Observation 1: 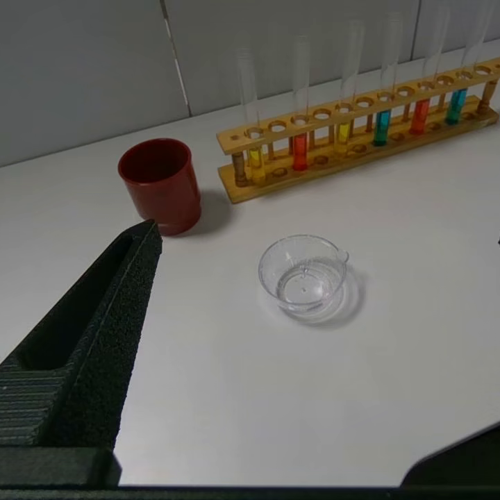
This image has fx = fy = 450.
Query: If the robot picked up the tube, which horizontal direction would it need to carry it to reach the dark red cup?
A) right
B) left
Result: B) left
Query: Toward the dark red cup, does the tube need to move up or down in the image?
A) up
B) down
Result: B) down
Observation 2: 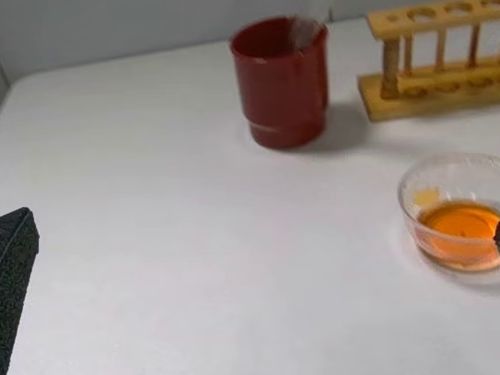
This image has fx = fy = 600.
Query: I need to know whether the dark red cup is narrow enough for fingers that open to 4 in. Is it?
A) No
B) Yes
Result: B) Yes
